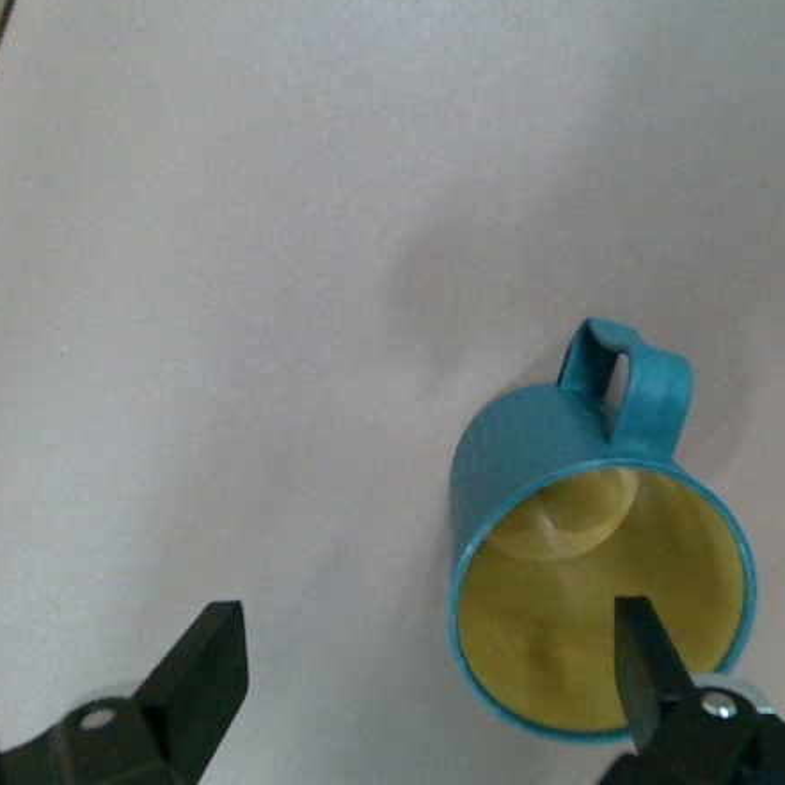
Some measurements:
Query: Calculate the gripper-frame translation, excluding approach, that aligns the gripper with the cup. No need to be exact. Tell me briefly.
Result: Correction is 1 in to the right and 1 in down.
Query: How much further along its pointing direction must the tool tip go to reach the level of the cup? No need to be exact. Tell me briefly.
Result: I'd say 2 in.
